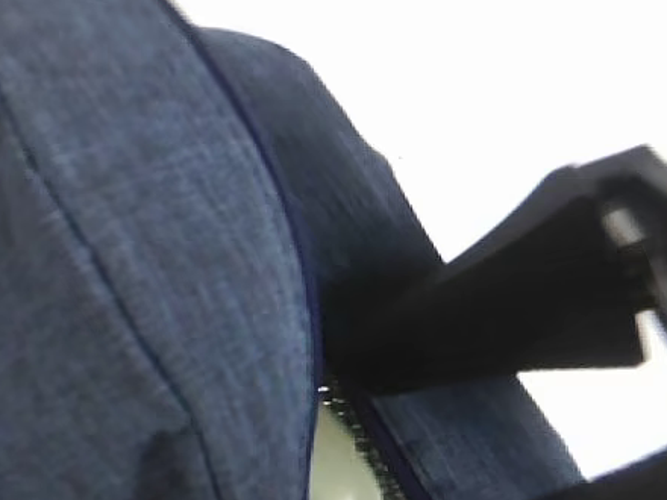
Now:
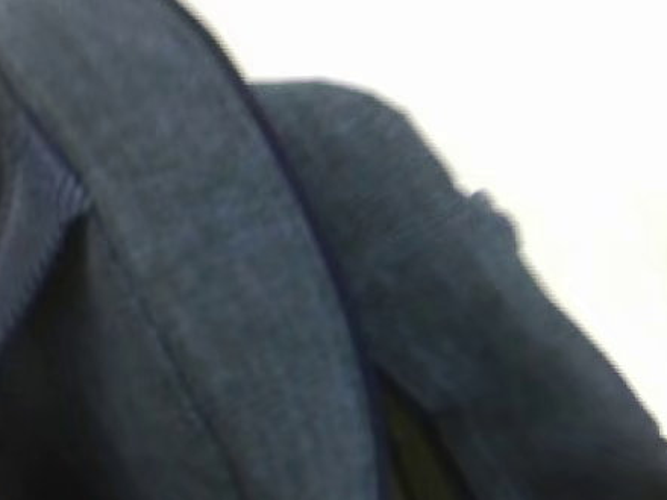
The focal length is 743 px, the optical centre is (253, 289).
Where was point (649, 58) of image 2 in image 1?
[615, 10]
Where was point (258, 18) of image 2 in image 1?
out of view
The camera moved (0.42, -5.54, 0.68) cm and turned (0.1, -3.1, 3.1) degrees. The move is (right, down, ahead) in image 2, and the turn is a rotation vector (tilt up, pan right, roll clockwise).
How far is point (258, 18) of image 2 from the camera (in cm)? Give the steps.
Same point in image 1: out of view, so can't triangulate
Depth by eye ~ 40.8 cm
